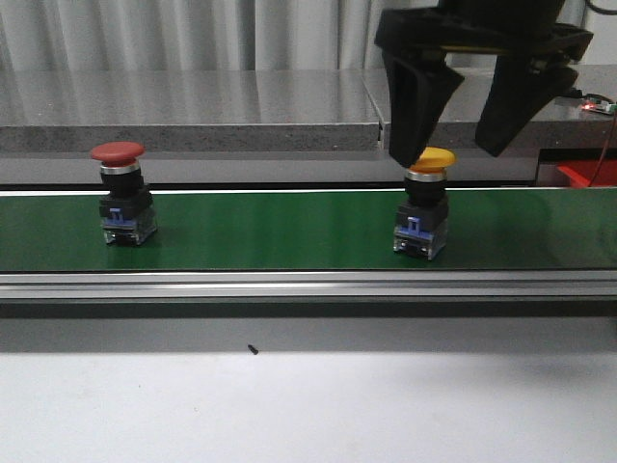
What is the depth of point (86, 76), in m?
1.278
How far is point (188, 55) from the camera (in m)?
1.245
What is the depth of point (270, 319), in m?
0.398
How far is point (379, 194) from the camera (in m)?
0.457
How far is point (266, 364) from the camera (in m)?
0.349
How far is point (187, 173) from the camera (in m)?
0.690
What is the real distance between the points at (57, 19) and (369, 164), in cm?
110.0
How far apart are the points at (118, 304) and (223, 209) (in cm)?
12.5
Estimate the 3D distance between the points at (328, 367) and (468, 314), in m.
0.135
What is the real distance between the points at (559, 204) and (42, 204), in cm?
48.2
